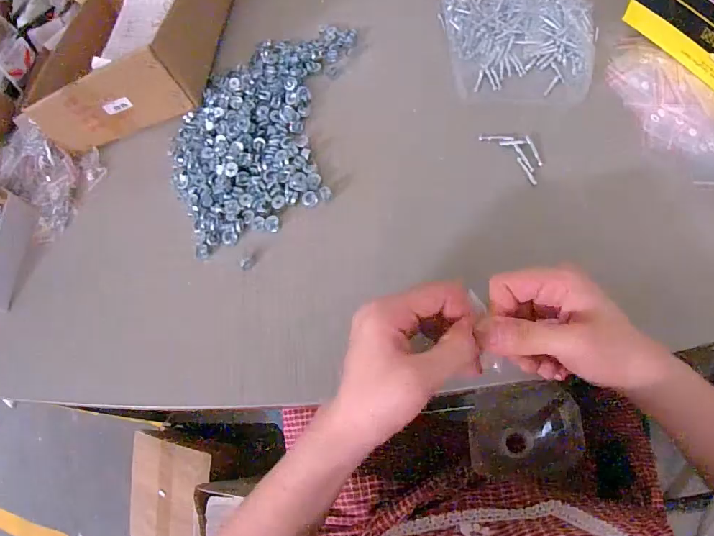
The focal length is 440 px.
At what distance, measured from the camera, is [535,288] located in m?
0.266

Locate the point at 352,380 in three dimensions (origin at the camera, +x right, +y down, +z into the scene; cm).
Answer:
(-0.4, 7.1, 27.6)

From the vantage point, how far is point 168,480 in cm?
89.8

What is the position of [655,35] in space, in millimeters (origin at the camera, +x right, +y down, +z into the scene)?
(342, -287, 385)

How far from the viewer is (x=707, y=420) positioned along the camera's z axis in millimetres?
251

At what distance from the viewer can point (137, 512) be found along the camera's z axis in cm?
87.8

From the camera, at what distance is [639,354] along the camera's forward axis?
25.1cm

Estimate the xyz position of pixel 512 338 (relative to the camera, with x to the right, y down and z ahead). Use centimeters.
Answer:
(9.6, 4.5, 26.2)

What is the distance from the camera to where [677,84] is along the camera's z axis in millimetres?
367

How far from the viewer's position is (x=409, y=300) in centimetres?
28.4

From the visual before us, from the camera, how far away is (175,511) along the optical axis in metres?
0.869

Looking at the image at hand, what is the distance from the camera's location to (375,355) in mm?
271
